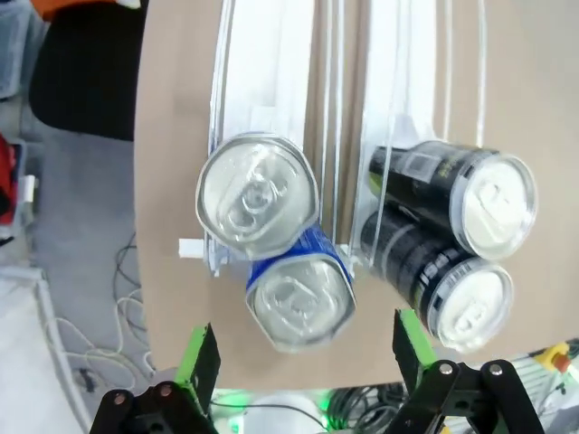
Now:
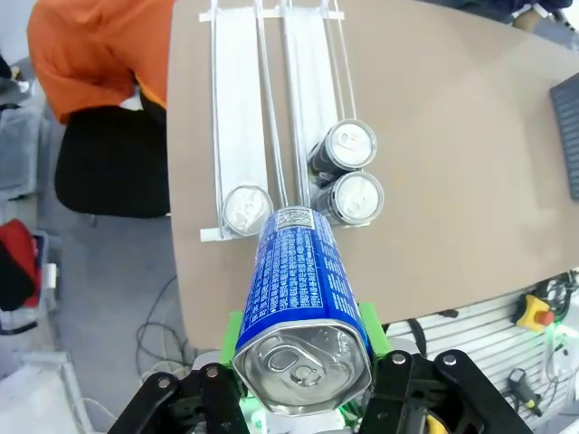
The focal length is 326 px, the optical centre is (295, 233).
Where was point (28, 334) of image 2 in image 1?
[4, 248]
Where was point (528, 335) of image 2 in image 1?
[536, 367]
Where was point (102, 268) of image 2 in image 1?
[85, 181]
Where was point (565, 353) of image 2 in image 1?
[563, 392]
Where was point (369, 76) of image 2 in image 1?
[489, 37]
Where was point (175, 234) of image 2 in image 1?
[142, 241]
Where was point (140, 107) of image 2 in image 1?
[139, 4]
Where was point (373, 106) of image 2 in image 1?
[486, 85]
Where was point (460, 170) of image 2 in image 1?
[558, 204]
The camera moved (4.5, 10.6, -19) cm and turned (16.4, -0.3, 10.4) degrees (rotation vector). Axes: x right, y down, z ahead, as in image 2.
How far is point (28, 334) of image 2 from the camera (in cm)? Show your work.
Same point in image 1: (4, 248)
Lens distortion: too large to triangulate
Depth by eye ≈ 117.5 cm
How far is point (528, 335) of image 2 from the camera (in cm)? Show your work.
Same point in image 1: (536, 367)
Lens distortion: too large to triangulate
Depth by eye ≈ 69.7 cm
